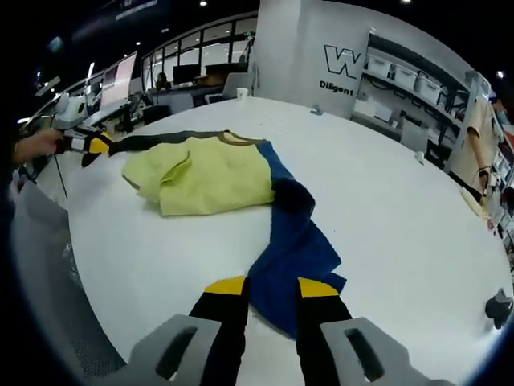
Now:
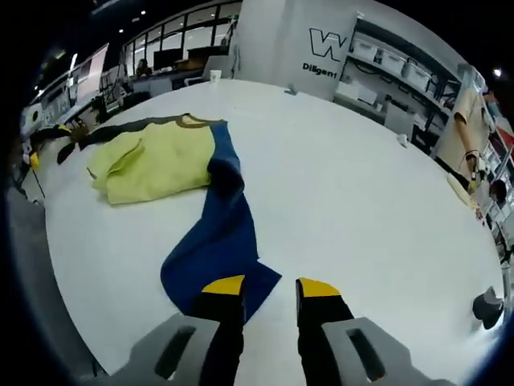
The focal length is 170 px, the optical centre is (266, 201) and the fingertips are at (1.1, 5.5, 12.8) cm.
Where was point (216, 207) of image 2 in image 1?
[286, 225]
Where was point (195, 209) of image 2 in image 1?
[264, 224]
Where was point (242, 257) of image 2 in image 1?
[320, 274]
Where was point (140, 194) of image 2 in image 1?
[199, 207]
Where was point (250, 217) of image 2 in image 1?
[322, 237]
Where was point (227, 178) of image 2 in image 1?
[295, 197]
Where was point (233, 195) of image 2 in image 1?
[304, 213]
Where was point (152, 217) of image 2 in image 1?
[217, 231]
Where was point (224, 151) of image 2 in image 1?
[278, 170]
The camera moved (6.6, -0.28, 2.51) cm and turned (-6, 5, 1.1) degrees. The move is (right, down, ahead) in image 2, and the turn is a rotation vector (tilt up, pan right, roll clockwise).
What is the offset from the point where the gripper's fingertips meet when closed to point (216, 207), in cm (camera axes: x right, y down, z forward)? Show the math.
Same point in image 1: (286, 225)
Lens distortion: small
Corrected for the turn = (286, 225) rotated by (6, -5, -1.1) degrees = (271, 207)
Disparity in x = 271 − 216 = 55 px
Pixels from centre = 271 − 266 = 5 px
Depth = (focal length × move right − pixels from centre × move ahead) ÷ disparity = (170 × 6.6 − 5 × 2.51) ÷ 55 = (1122 − 12.55) ÷ 55 = 1109.45 ÷ 55 = 20.2 cm
Right of the camera ≈ -6.1 cm
Down from the camera ≈ 0.8 cm
From the fingertips = (right, down, depth) − fingertips = (-6.1, 0.8, 20.2) − (1.1, 5.5, 12.8) = (-7.2, -4.7, 7.4) cm
If I closed now, would that point be between the fingertips? no
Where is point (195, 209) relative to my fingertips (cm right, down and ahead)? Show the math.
Same point in image 1: (264, 224)
Lens distortion: too large to triangulate
Estimated depth ≈ 20.1 cm
Right of the camera ≈ -8.9 cm
Down from the camera ≈ 1.0 cm
From the fingertips = (right, down, depth) − fingertips = (-8.9, 1.0, 20.1) − (1.1, 5.5, 12.8) = (-10.0, -4.5, 7.3) cm
If I closed now, would that point be between the fingertips? no
